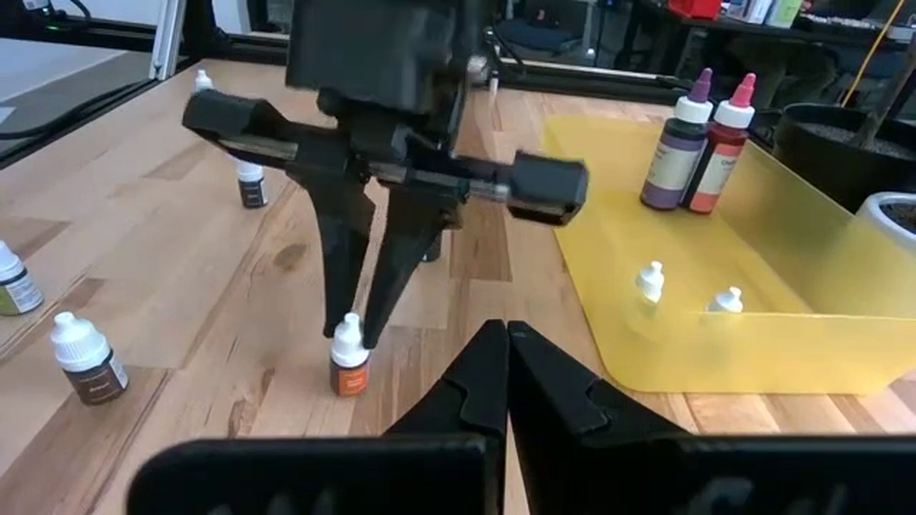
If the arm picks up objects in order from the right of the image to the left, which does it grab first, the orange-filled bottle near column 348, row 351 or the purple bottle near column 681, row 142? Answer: The purple bottle.
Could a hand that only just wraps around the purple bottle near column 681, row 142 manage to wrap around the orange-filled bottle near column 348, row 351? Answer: Yes.
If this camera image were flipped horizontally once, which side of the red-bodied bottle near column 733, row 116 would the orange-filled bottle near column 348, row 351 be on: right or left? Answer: Right.
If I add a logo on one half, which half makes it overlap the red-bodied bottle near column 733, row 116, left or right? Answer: Right.
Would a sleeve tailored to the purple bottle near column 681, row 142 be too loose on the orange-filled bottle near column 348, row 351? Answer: Yes.
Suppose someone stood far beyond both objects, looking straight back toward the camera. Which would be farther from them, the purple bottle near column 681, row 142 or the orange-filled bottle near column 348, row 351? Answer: The orange-filled bottle.
